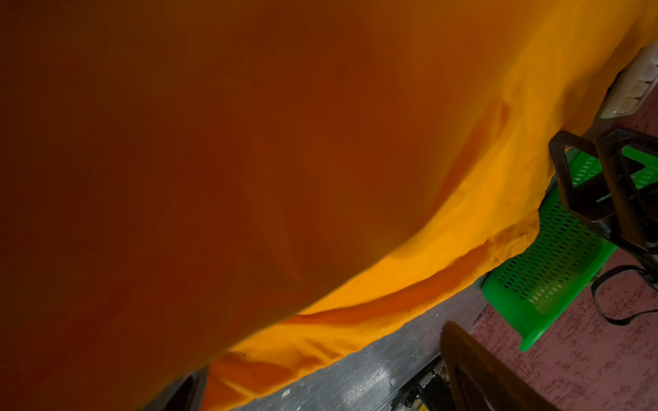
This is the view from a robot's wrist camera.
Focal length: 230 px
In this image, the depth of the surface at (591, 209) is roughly 23.5 cm.
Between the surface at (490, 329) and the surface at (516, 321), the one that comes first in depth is the surface at (516, 321).
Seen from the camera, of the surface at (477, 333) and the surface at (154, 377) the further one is the surface at (477, 333).
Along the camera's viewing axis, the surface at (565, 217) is 36.1 cm out.
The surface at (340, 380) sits 22.3 cm from the camera.
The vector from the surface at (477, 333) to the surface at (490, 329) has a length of 3.9 cm.
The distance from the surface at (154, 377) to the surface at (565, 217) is 51.7 cm.
